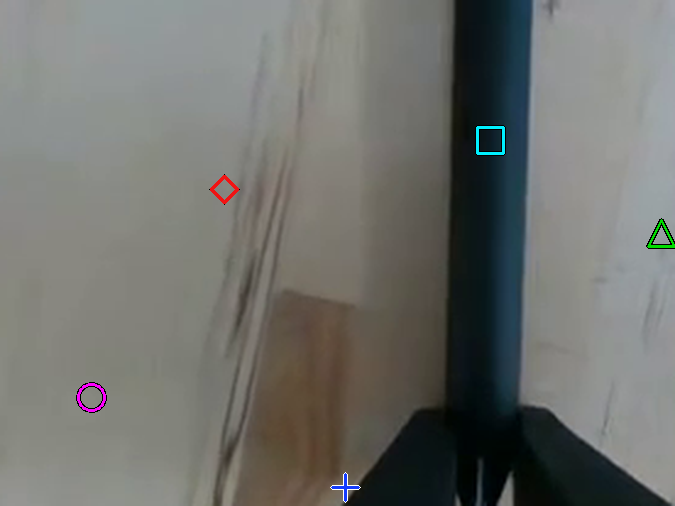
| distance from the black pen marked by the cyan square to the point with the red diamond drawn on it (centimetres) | 3 |
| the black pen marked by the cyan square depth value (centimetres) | 9 |
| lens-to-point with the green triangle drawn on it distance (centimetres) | 9 |
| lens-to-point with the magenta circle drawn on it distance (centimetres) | 10 |
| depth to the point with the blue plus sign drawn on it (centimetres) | 10 |
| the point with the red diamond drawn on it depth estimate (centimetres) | 10 |
